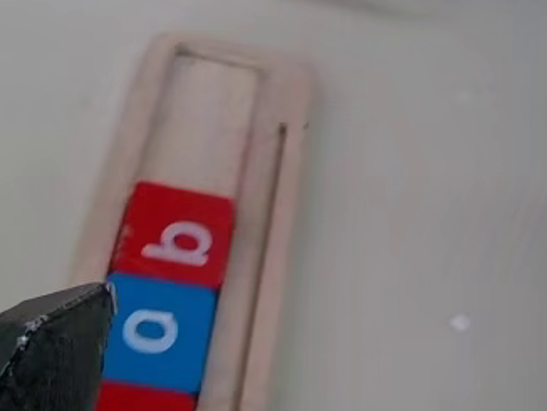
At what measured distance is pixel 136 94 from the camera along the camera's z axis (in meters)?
0.223

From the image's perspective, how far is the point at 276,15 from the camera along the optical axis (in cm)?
25.5

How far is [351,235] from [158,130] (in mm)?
71

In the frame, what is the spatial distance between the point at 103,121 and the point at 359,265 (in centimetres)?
9.5

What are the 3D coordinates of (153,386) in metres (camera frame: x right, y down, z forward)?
(-0.030, 0.045, 0.162)

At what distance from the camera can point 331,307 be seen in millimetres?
192

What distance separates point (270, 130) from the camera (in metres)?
0.220

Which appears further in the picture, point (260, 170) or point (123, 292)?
point (260, 170)

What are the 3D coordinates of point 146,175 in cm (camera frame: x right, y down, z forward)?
(-3.9, -0.9, 20.6)

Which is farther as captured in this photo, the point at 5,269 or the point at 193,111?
the point at 193,111

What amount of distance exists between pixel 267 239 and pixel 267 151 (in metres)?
0.033

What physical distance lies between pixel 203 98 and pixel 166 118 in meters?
0.015

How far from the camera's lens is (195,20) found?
249 mm

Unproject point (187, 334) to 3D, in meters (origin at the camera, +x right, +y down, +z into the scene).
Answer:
(-0.022, 0.034, 0.172)

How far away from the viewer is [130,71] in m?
0.233

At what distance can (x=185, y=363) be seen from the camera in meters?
0.167

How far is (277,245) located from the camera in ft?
0.639

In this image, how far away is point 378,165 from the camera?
22.2cm

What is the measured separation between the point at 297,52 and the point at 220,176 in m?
0.063

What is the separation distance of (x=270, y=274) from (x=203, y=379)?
0.037 metres
